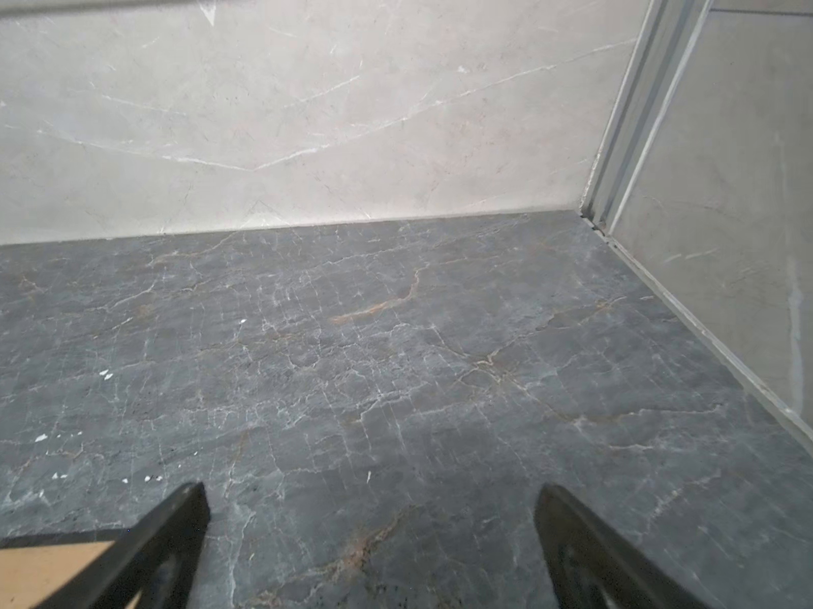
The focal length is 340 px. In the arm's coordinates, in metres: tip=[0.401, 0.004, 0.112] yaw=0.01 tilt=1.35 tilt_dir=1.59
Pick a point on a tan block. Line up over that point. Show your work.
Tan block: pixel (22, 572)
Spot straight below the gripper: (387, 604)
Gap right in the image ≈ -0.178 m
Gap up in the image ≈ 0.010 m
Image right, in the arm's axes = (cos(yaw), sin(yaw)) = (cos(0.01), sin(0.01)) = (1.000, 0.010)
Image up, in the arm's axes = (-sin(yaw), cos(yaw)) = (-0.010, 1.000)
Move = gap right × image right + gap up × image up = -0.178 × (1.000, 0.010) + 0.010 × (-0.010, 1.000) = (-0.178, 0.008) m
New position = tip + move = (0.401, 0.004) + (-0.178, 0.008) = (0.223, 0.012) m
Length of the move = √((-0.178)² + 0.008²) = 0.178 m
Lined up before the move (within 0.02 m)? 0.178 ≥ 0.02, so no
